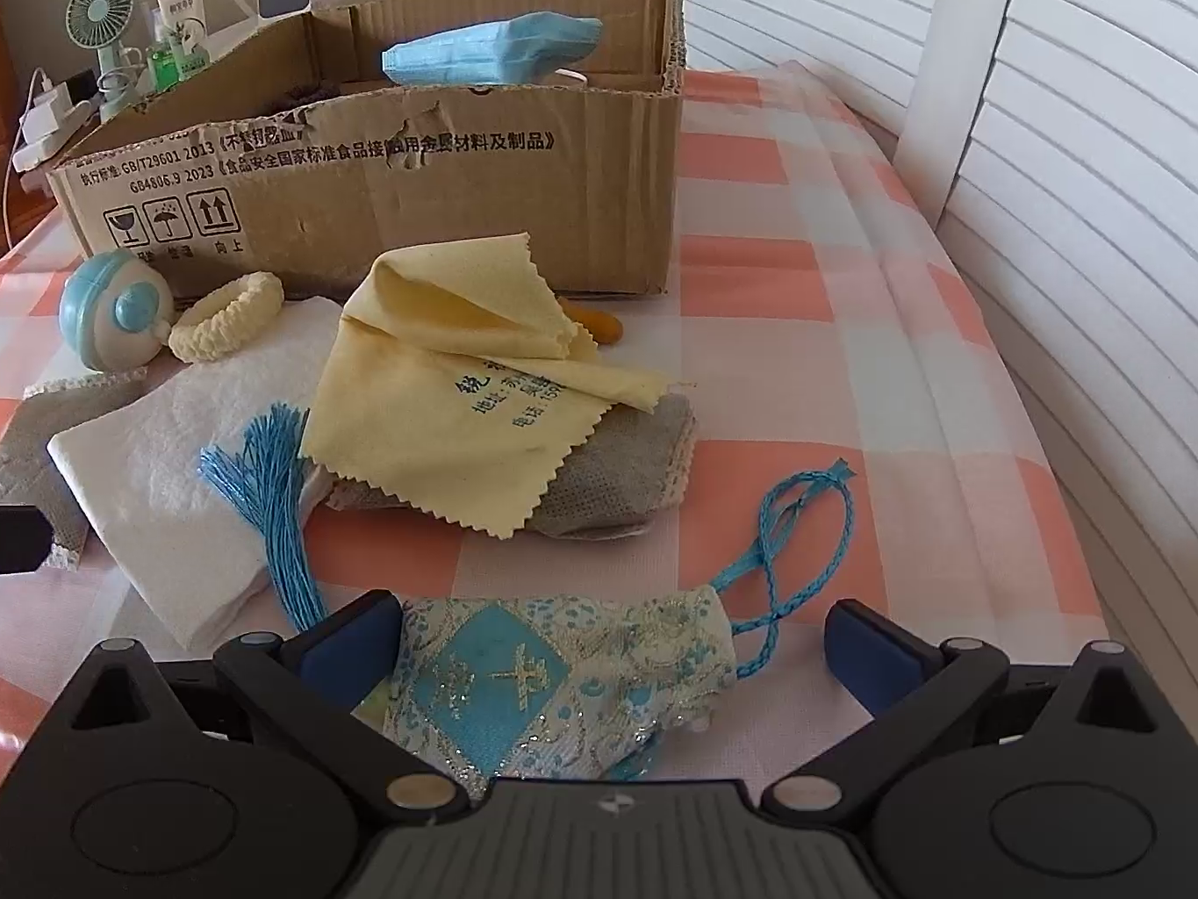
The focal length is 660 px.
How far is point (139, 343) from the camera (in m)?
0.187
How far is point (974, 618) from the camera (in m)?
0.146
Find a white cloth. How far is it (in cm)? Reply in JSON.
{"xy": [191, 556], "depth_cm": 14.5}
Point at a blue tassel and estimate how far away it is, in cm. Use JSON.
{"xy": [265, 480], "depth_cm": 15.7}
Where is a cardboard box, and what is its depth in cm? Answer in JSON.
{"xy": [216, 191], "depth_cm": 18.3}
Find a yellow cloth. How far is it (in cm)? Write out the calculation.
Pixel: (460, 385)
Opposite edges: (369, 482), (553, 295)
Apparent size = √((553 − 369)² + (482 − 295)²) = 262 px
True size ≈ 6.3 cm
Distance = focal length × true size / apparent size = 660 × 6.3 / 262 = 15.9 cm
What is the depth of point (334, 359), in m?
0.183
